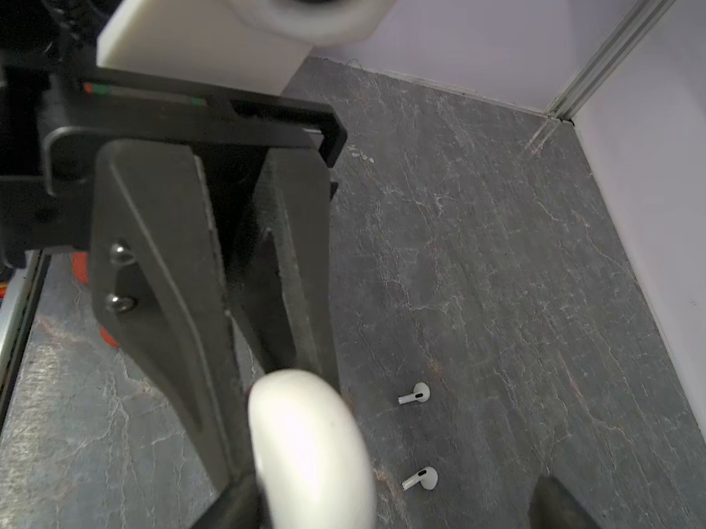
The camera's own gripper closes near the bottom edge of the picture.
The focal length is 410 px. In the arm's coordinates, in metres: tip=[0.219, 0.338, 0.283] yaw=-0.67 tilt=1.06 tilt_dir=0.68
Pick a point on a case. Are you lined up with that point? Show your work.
Case: at (309, 485)
Going straight down, the gripper lands at: (389, 499)
Error right in the picture ~ -0.020 m
Error up in the picture ~ 0.002 m
Picture right, in the arm's axes = (cos(yaw), sin(yaw)) = (cos(-0.67), sin(-0.67)) = (0.784, -0.621)
Picture up, in the arm's axes = (-sin(yaw), cos(yaw)) = (0.621, 0.784)
Move = error right * picture right + error up * picture up = -0.020 * (0.784, -0.621) + 0.002 * (0.621, 0.784) = (-0.014, 0.014) m
Target = tip + move = (0.219, 0.338) + (-0.014, 0.014) = (0.205, 0.352) m
Length of the move = sqrt((-0.014)**2 + 0.014**2) = 0.01980 m
Lined up (within 0.02 m)? 0.01980 < 0.02, so yes
